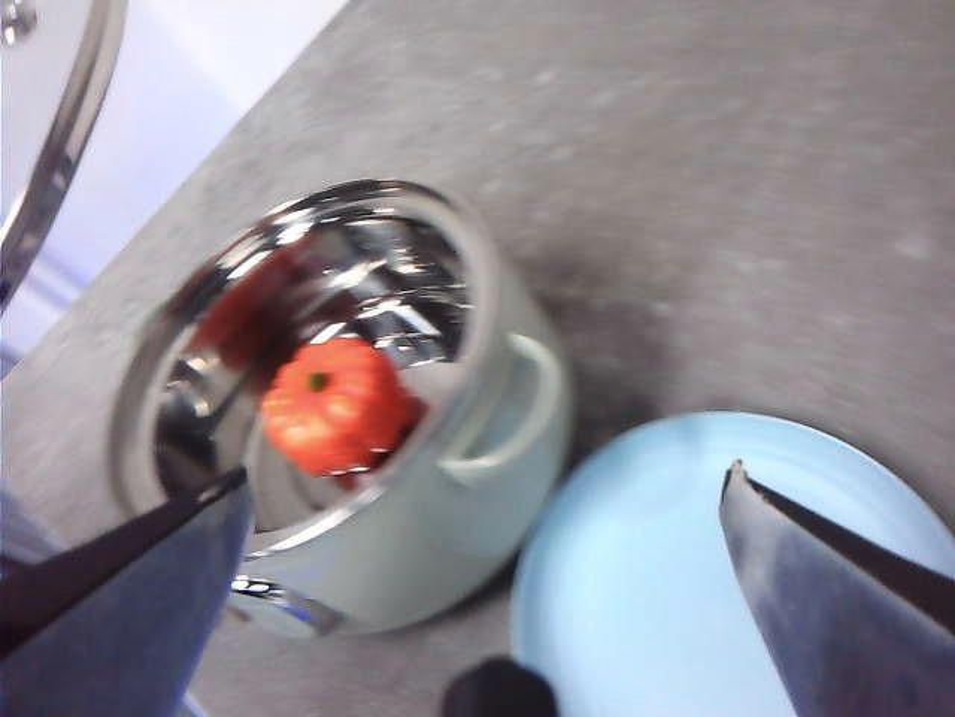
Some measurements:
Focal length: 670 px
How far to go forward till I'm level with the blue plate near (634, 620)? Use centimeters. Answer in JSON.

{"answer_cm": 15.1}

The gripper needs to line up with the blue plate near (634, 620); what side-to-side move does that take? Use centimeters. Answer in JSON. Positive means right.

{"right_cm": 7.3}

